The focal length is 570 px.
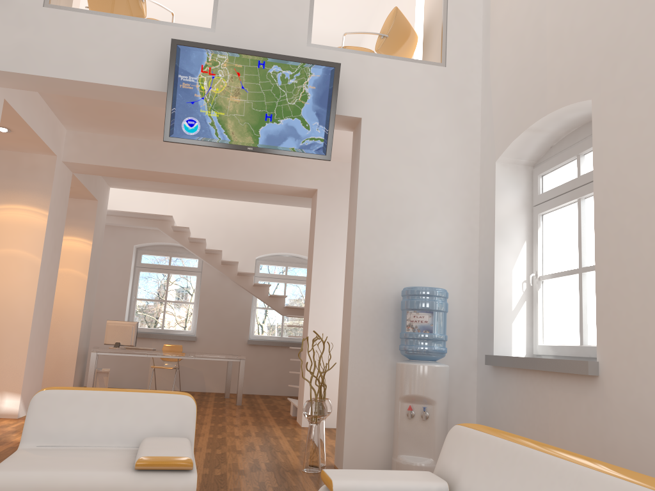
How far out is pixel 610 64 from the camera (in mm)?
3417

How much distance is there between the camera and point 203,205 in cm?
1106

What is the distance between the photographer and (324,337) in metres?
7.10

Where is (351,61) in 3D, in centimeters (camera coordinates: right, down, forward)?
(22, -165, 509)

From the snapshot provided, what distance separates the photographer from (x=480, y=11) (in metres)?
5.41

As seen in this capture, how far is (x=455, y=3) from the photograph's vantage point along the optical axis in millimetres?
5375

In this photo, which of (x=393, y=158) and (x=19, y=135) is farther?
(x=19, y=135)

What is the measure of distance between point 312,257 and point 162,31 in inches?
134

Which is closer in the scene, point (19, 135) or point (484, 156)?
point (484, 156)

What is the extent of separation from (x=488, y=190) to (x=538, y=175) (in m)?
0.42

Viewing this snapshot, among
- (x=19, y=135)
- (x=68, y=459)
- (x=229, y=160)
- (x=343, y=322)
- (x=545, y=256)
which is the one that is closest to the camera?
(x=68, y=459)

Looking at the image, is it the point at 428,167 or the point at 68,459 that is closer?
the point at 68,459

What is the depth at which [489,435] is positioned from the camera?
2.48 m

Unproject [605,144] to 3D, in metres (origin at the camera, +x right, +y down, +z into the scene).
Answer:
(1.66, -0.61, 3.40)

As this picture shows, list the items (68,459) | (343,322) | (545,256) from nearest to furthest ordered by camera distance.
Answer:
(68,459)
(545,256)
(343,322)

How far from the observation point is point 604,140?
11.2 ft

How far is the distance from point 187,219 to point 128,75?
252 inches

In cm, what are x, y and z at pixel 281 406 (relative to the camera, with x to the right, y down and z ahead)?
(-72, 255, 898)

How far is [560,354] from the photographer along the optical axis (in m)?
4.22

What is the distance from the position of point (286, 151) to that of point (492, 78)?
77.4 inches

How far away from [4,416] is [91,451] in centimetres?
393

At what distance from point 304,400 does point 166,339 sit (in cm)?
444

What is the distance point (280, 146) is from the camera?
476cm
